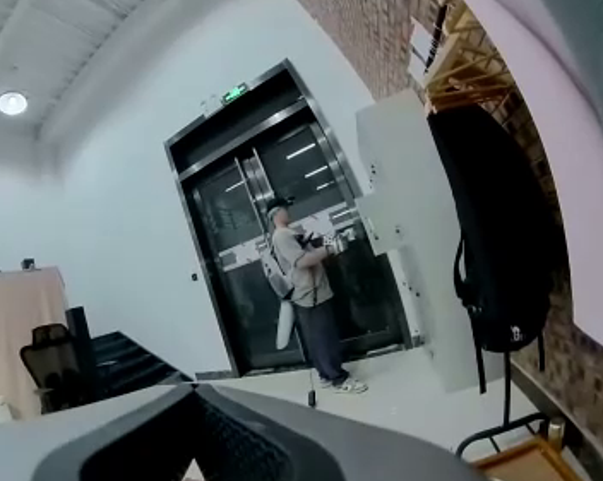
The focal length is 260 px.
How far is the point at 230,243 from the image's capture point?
10.020ft

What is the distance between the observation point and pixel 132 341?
3178 mm

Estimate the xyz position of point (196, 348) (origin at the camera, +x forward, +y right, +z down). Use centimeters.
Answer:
(296.8, -128.0, 140.8)

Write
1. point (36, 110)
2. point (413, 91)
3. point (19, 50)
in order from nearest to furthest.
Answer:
1. point (413, 91)
2. point (19, 50)
3. point (36, 110)

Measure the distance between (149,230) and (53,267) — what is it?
1.412 m

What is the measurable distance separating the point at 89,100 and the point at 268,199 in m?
3.896

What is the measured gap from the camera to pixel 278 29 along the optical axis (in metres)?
2.744

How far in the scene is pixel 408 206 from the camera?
1643mm

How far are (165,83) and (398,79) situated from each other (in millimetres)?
3026

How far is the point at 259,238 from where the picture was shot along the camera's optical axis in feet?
9.766

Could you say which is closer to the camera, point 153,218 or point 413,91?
point 413,91

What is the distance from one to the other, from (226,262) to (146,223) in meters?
1.308

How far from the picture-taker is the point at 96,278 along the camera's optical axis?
128.81 inches

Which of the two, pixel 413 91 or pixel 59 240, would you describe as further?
pixel 59 240

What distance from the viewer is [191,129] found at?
294.4 centimetres

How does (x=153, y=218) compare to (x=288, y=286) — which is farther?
(x=153, y=218)

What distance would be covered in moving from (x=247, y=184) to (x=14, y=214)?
412.5 centimetres

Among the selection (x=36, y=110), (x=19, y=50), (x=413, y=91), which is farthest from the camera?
(x=36, y=110)

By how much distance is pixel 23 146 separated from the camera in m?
3.047

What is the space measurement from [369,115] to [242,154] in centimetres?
175.7

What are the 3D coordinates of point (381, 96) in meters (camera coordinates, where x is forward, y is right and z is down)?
(2.309, 0.775, -1.266)

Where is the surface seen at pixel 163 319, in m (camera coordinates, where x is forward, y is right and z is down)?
(3.055, -1.809, 1.089)

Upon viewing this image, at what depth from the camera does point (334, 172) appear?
2.783m
